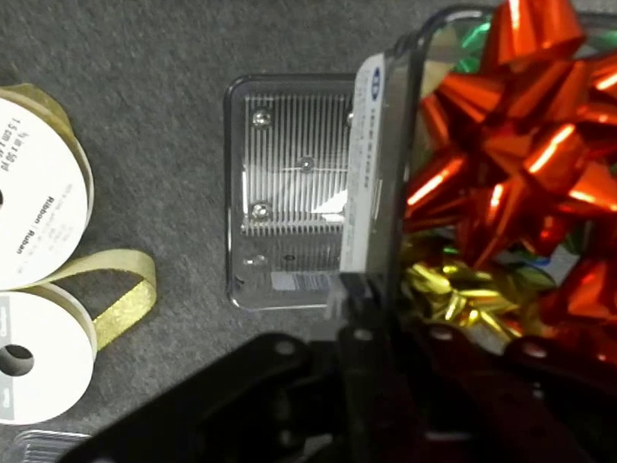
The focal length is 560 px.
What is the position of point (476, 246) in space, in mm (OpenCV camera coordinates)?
(44, 4, 149)

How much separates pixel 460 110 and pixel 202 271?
0.21 m

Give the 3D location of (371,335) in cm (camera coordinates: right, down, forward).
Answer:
(1.4, 2.4, 12.6)

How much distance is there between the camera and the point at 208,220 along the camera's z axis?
0.31 m

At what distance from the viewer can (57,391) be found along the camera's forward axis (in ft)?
0.99

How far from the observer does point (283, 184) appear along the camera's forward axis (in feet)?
1.00

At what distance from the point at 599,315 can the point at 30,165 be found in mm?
242

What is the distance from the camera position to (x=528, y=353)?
121 mm

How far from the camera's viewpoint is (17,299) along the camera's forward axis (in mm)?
281

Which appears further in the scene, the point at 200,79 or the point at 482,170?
the point at 200,79

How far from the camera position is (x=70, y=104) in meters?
0.28

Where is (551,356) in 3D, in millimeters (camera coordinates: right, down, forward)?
(51, 26, 120)

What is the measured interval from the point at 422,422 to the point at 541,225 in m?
0.08

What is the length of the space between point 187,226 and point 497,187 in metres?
0.20

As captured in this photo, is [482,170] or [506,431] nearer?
[506,431]

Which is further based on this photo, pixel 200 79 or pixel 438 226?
pixel 200 79

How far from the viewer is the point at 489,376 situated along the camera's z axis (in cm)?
10.5

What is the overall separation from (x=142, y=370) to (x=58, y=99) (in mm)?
162

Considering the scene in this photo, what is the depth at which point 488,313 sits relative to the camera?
0.15 meters

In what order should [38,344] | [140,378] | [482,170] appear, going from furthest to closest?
[140,378], [38,344], [482,170]

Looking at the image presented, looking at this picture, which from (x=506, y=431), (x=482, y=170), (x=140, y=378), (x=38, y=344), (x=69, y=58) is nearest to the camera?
(x=506, y=431)

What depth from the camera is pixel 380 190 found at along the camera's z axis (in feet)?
0.49
